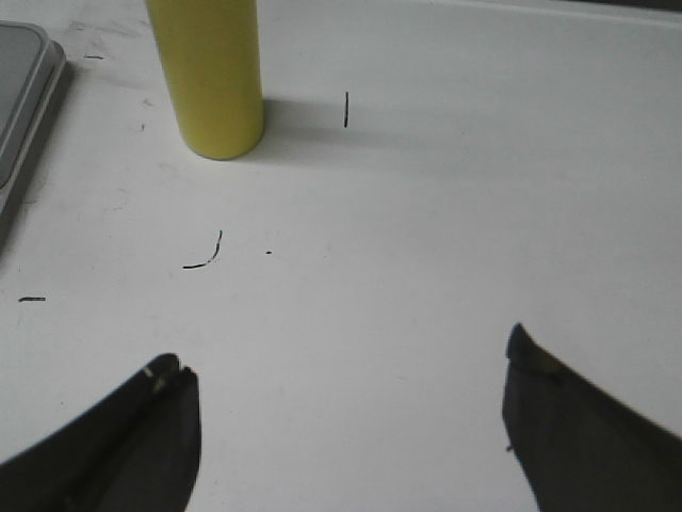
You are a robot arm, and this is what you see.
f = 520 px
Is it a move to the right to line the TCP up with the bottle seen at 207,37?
no

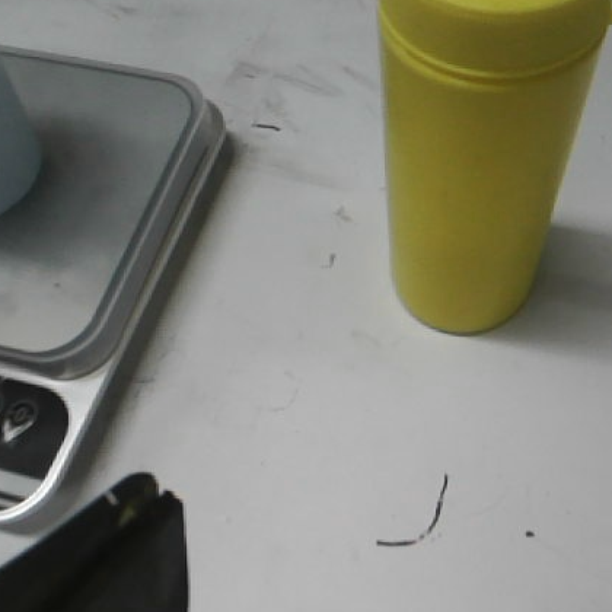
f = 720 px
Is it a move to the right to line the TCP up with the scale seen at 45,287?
no

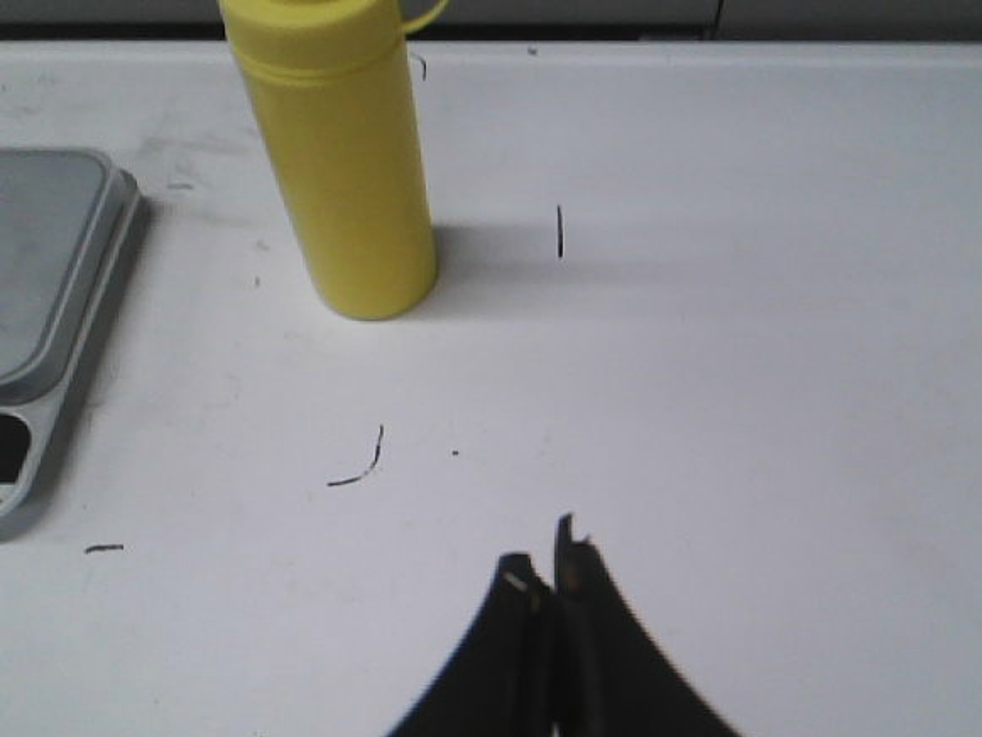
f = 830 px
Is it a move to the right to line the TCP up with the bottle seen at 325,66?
no

